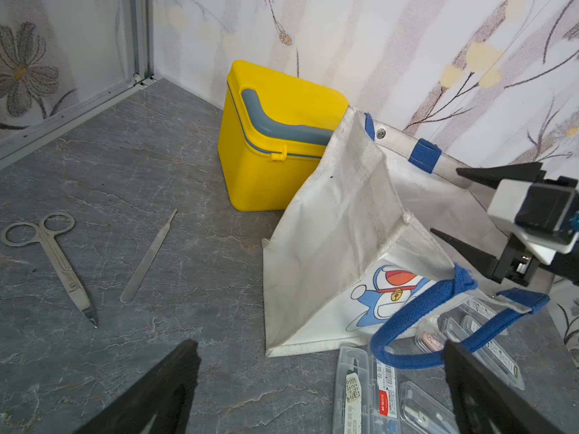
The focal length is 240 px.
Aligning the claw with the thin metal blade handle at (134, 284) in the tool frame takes 20.0 centimeters left and 9.2 centimeters down.
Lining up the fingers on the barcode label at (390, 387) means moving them 9.1 centimeters right and 24.2 centimeters down.
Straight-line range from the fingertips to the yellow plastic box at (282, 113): 27.6 centimeters.
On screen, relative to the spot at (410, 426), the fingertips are higher.
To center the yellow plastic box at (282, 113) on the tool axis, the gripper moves 4.8 centimeters left and 5.6 centimeters up.
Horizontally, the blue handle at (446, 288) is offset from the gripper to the right.
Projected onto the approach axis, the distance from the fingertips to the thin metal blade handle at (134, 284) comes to 13.9 centimeters.
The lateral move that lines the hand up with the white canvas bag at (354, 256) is 2.7 centimeters right.
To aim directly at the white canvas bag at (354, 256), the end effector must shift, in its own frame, down.
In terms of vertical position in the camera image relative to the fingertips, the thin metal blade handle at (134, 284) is further up.
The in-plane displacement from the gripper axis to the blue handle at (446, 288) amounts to 9.2 centimeters right and 3.8 centimeters down.
